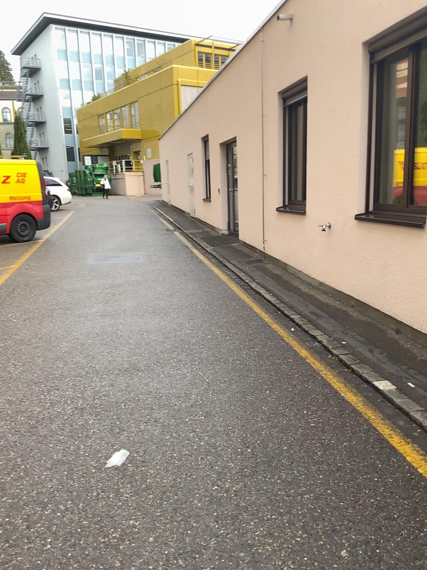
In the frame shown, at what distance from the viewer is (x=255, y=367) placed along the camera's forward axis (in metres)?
3.86

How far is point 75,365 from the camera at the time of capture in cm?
386

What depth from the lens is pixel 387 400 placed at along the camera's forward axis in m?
3.25

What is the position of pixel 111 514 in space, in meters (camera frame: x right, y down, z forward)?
(-0.47, 1.09, 2.20)

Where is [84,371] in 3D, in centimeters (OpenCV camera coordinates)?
(-102, 74, 375)

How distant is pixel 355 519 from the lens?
85.9 inches

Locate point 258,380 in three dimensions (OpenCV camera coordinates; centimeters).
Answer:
(35, 78, 362)

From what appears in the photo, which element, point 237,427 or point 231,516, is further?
point 237,427

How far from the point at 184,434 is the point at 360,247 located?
9.57ft

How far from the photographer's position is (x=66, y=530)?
2113mm

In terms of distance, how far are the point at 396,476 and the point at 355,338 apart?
1.99 m

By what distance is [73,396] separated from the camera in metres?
3.35

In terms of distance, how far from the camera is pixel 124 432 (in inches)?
114

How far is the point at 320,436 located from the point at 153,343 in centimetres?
193

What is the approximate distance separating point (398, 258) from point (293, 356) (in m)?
1.37

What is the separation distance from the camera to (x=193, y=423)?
3000mm

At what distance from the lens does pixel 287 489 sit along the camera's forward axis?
2.38 metres

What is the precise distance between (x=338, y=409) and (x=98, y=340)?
226cm

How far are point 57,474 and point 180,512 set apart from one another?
726 mm
